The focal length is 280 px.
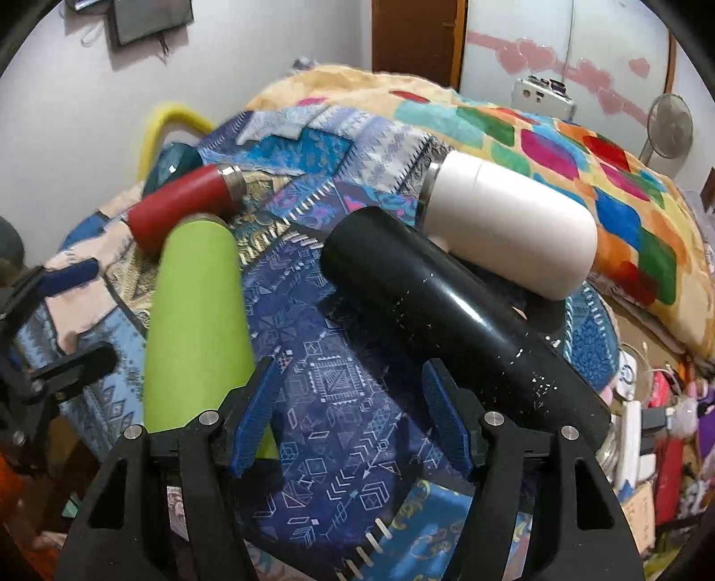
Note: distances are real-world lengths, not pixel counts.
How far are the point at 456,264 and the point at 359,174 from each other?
1.187ft

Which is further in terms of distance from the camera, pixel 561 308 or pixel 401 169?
pixel 401 169

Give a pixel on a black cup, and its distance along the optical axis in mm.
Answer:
[456,317], 118 mm

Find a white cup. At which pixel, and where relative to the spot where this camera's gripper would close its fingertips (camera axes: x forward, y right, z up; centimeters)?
(510,224), offset (2.7, 10.5, 8.4)

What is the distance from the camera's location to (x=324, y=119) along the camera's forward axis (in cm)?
45.7

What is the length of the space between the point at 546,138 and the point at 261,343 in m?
0.75

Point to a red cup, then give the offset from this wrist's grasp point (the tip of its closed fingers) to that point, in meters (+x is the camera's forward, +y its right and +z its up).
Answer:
(179,210), offset (0.085, -0.161, 0.117)

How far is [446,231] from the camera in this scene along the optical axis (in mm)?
184

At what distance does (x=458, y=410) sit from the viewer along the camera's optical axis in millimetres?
78

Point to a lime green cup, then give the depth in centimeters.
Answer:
(197, 322), 12.3 centimeters

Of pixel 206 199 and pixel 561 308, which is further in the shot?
pixel 206 199

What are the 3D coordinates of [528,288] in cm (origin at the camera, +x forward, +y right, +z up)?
(18.1, 13.8, 0.7)

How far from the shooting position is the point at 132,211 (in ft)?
0.64

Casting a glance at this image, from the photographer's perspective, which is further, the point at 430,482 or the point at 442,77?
the point at 442,77

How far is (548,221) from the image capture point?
0.476 ft

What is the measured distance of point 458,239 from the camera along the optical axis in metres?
0.18

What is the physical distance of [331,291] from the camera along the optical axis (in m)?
0.20

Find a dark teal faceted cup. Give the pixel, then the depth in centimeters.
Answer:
[172, 163], 26.0 centimeters

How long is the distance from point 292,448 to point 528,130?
76.5 cm

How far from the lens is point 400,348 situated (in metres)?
0.14

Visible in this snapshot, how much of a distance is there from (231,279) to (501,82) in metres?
2.07

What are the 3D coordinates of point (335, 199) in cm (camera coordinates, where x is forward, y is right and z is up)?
(28.1, -1.5, 10.3)
